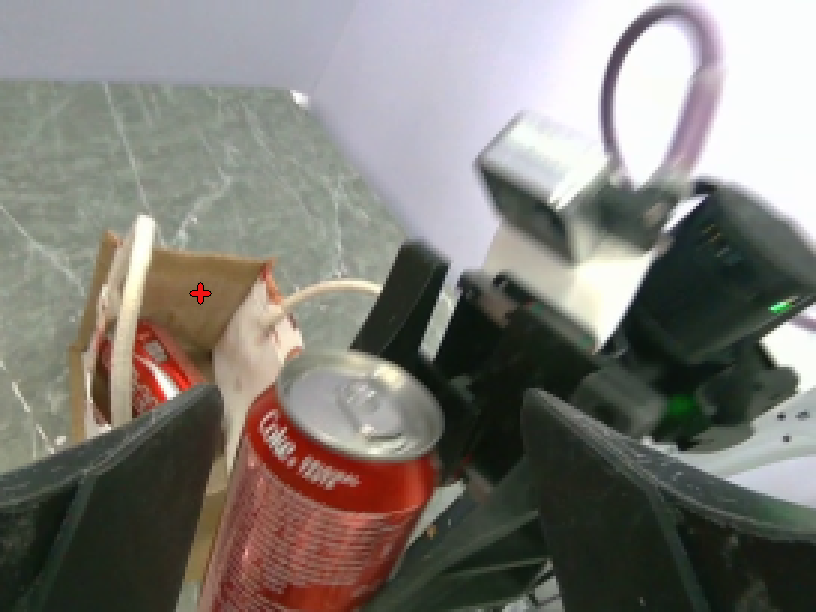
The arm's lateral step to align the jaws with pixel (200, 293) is 6.1 inches left.
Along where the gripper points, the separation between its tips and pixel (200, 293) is 9.4 inches.
